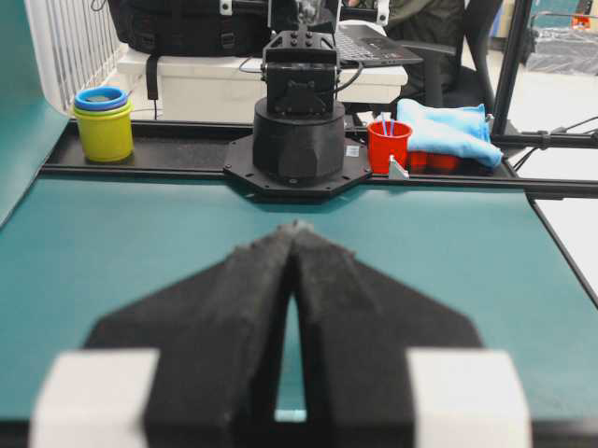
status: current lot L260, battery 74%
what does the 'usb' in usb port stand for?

universal serial bus

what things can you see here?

there's a teal tabletop, a black robot base, some colorful cups, a light blue cloth, a laptop, a black bag and the gripper's own fingers.

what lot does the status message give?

lot L260

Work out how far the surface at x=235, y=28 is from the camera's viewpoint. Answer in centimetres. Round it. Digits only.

117

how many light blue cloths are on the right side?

there's one light blue cloth.

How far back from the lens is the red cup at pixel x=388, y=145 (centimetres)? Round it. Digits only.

82

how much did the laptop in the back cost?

i can't tell what it cost from a photo.

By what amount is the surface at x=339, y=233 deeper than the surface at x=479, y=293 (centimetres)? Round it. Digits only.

9

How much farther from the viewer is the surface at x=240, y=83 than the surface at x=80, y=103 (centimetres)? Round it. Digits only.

40

